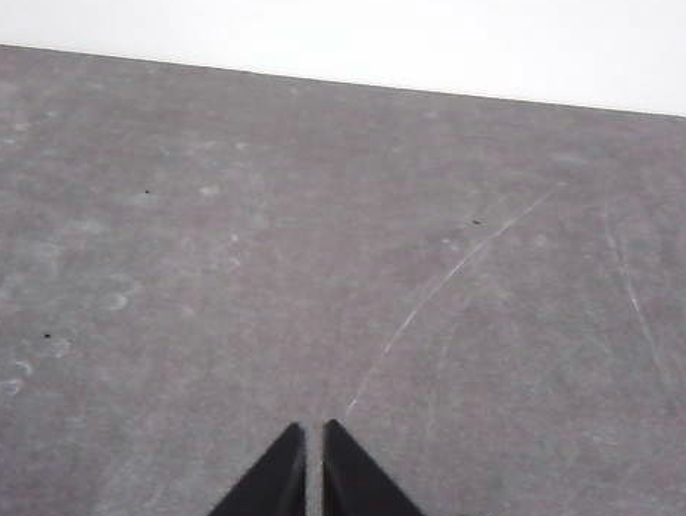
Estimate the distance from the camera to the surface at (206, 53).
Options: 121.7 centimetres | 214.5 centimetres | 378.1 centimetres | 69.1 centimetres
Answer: 69.1 centimetres
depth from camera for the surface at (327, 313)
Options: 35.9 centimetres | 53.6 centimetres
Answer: 35.9 centimetres
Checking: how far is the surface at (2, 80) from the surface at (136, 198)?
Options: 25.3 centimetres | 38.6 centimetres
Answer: 25.3 centimetres
